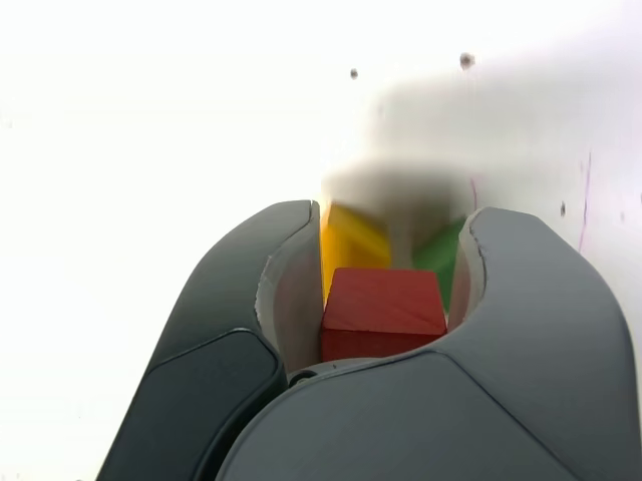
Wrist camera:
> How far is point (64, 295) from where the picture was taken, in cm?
28.2 centimetres
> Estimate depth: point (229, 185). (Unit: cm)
23.8 centimetres
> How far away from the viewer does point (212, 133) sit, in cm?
22.7 centimetres
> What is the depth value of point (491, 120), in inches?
8.2 inches
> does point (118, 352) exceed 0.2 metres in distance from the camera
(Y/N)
Y
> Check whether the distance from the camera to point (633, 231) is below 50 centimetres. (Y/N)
Y
